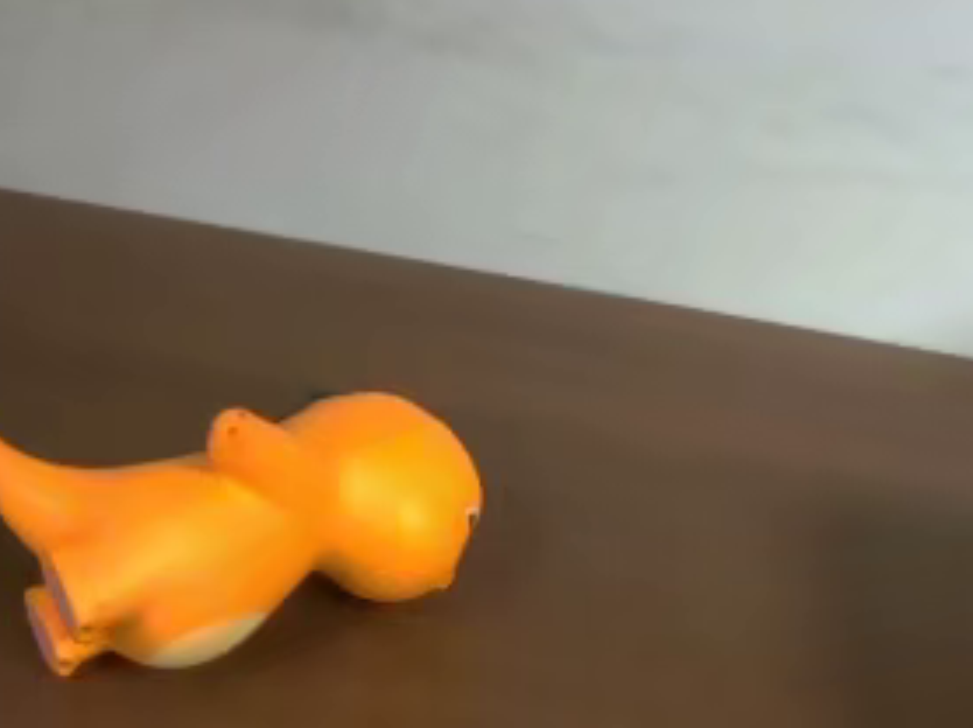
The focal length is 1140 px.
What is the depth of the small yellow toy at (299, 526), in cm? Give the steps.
Real size ≈ 12.8 cm
Opposite edges: (36, 553), (478, 509)
Size in pixels = sqrt((478 - 36)^2 + (553 - 509)^2) = 444 px
Depth = focal length * real size / size in pixels = 1140 * 12.8 / 444 = 32.9 cm
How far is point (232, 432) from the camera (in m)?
0.326
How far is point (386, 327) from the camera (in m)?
0.551
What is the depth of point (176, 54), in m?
0.583
